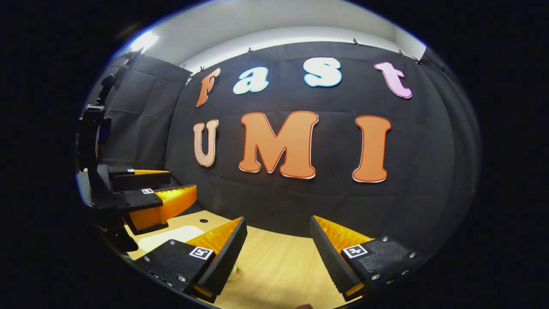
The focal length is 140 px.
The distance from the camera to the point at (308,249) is 0.475 m.
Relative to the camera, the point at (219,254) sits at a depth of 0.069 m.
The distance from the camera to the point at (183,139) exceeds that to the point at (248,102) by 0.186 m.
